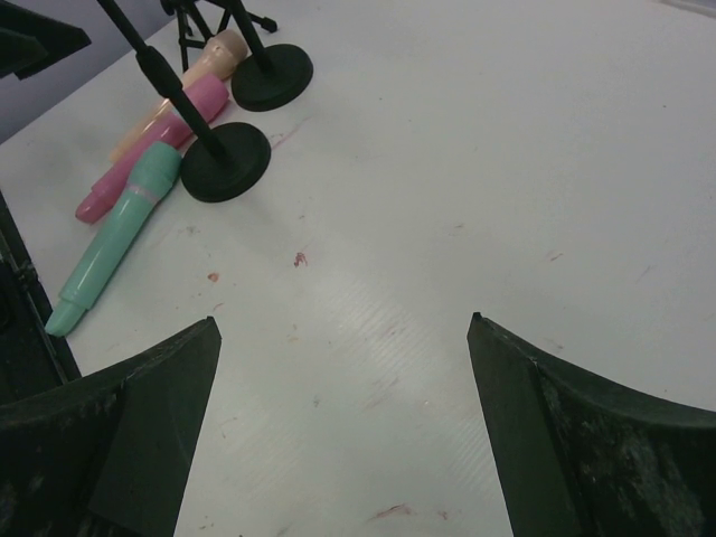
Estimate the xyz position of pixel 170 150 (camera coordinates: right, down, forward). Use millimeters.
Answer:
(-219, -139, 503)

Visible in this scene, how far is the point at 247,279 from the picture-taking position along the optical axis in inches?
16.89

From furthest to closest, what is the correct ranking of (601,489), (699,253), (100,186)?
(100,186) > (699,253) > (601,489)

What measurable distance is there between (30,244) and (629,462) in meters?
0.655

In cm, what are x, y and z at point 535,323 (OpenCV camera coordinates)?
(13.6, 4.1, 34.1)

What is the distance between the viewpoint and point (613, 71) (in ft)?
1.436

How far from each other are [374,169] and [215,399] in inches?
10.57

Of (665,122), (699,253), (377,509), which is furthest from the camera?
(665,122)

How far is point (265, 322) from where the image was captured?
0.402 meters

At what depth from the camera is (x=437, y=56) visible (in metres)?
0.511

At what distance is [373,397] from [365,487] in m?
0.064

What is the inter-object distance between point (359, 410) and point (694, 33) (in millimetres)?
490

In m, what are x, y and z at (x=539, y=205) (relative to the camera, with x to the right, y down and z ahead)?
(0.158, -0.058, 0.388)

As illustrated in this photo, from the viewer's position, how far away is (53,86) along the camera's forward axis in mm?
692

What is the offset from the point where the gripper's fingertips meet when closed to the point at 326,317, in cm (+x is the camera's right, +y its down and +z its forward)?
(-2.5, 2.1, 23.9)

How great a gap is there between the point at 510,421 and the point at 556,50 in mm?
485

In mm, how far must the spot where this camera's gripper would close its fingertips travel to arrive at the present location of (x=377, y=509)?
218

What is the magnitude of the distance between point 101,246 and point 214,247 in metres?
0.120

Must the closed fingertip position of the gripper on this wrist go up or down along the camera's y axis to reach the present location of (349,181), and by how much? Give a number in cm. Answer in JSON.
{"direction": "up", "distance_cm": 11.2}

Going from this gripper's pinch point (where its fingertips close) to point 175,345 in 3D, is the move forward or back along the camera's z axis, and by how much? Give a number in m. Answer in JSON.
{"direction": "back", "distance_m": 0.033}

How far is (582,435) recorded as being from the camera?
7.4cm

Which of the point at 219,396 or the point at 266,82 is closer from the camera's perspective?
the point at 219,396

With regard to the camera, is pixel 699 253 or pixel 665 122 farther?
pixel 665 122

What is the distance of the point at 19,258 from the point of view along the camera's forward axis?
0.535 metres

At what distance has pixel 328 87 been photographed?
0.533 meters

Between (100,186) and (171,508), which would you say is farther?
(100,186)

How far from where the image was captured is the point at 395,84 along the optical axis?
50.7cm
